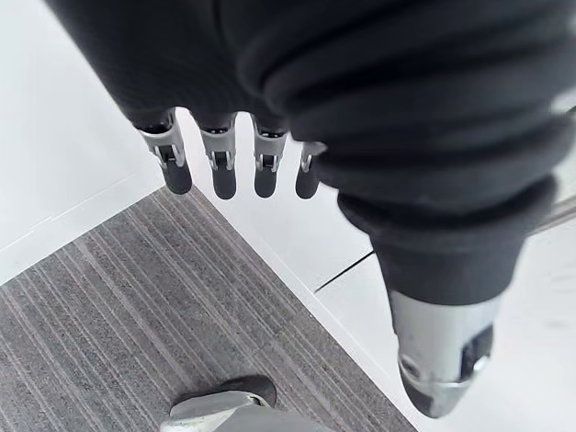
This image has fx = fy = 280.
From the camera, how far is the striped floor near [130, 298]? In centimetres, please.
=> About 58.6 centimetres
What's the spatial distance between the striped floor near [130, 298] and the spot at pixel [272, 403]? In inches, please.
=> About 14.2 inches
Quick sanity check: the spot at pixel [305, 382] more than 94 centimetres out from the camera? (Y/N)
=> N
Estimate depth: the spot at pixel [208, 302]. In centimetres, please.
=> About 60.2 centimetres
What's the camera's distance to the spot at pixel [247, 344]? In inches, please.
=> About 22.9 inches
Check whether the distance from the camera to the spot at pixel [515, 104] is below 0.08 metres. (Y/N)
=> Y
